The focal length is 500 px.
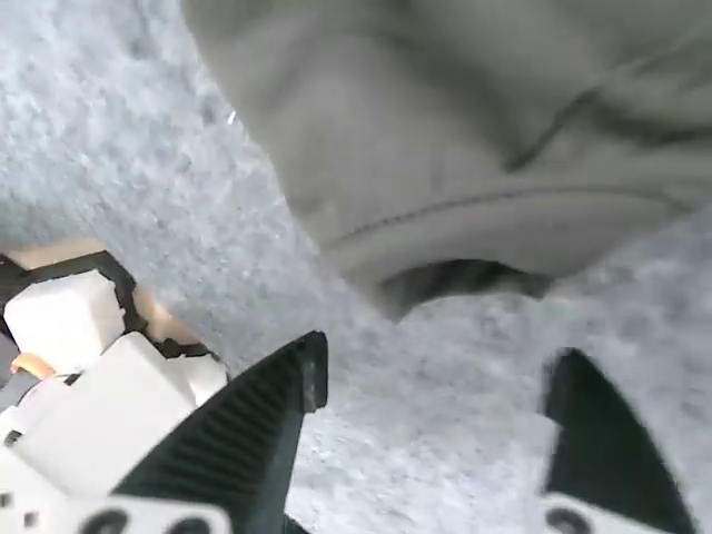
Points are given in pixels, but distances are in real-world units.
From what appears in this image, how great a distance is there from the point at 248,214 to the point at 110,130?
48 mm

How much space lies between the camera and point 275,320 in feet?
0.591

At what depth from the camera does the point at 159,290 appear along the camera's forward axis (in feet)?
0.629

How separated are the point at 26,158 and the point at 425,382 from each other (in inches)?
6.15

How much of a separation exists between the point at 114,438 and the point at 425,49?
0.176 meters

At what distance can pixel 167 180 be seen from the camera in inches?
6.21

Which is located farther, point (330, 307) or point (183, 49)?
point (330, 307)

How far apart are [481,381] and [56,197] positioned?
0.524ft

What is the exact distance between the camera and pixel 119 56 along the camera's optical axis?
13.7 cm

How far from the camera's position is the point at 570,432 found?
0.300ft

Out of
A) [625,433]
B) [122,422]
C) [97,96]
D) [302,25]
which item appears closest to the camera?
[625,433]

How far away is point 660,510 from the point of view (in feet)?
0.253

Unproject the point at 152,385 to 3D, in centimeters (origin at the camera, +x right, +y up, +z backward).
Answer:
(-7.9, -4.9, -20.3)

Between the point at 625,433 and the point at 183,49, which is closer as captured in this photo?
the point at 625,433

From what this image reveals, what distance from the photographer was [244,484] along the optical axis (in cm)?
8.4

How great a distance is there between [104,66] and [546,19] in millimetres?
115

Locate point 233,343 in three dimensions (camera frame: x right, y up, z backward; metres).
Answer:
(-0.045, -0.031, -0.195)

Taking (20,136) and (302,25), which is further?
(20,136)

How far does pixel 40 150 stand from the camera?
168mm

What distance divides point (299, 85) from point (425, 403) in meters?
0.117

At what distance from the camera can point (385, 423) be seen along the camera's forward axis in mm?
195

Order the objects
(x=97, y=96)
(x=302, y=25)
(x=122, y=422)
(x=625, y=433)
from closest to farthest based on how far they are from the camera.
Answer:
(x=625, y=433), (x=302, y=25), (x=97, y=96), (x=122, y=422)

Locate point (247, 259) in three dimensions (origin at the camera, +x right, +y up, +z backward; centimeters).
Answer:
(-3.4, 0.1, -16.7)
